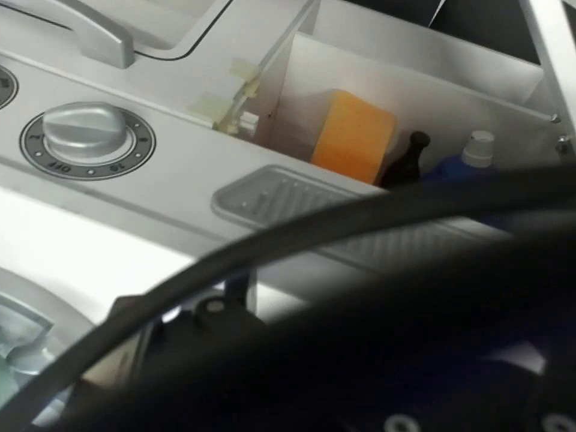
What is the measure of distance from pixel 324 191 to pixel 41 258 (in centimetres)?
13.3

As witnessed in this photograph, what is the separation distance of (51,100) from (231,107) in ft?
0.30

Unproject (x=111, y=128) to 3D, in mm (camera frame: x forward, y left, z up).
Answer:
(205, 82, 41)

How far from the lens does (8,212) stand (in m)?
0.18

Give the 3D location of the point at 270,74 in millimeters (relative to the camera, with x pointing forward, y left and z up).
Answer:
(324, 13, 104)

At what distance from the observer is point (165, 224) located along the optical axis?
180 mm

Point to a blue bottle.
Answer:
(457,171)

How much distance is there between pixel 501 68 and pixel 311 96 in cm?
20.3

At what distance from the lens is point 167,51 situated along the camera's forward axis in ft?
0.92

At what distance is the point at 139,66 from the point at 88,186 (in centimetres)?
10.8

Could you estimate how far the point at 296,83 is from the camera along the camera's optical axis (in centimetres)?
40.5

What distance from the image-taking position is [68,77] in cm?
23.9

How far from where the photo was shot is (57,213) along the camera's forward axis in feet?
0.58

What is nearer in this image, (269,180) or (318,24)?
(269,180)

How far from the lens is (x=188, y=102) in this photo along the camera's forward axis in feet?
0.80

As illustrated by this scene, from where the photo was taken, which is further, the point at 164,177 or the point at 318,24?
the point at 318,24

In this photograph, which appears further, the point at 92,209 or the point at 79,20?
the point at 79,20

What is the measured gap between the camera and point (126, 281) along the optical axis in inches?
7.74
